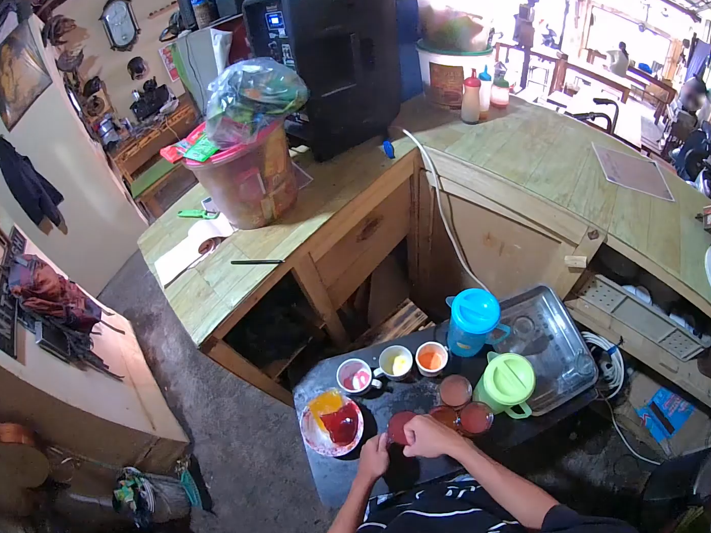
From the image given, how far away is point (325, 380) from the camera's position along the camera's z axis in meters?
0.792

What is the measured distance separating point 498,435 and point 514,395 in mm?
240

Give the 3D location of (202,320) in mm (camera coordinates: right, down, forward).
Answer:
(-334, 115, 613)

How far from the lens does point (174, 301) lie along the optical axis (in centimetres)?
65.5

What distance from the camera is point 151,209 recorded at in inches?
89.45

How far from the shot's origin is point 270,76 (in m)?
0.537

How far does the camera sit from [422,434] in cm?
50.9

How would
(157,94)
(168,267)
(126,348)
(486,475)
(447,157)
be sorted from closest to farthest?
1. (486,475)
2. (168,267)
3. (447,157)
4. (126,348)
5. (157,94)

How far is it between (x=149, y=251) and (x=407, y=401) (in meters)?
0.821

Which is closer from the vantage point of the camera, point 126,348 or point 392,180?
point 392,180

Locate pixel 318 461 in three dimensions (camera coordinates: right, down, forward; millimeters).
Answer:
(-104, 477, 660)

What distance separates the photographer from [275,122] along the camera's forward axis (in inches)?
22.50

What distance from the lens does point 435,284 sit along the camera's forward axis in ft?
4.038

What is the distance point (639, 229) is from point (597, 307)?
0.311m

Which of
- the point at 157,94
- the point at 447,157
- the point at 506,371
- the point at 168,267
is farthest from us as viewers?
the point at 157,94

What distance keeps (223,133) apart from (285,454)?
4.462ft

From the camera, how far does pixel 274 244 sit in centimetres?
70.2

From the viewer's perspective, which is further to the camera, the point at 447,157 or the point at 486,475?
the point at 447,157

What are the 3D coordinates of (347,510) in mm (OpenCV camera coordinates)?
(-30, 452, 451)

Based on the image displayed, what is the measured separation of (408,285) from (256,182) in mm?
841

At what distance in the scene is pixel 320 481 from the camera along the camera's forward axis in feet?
2.099

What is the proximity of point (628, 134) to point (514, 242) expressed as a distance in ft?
6.080
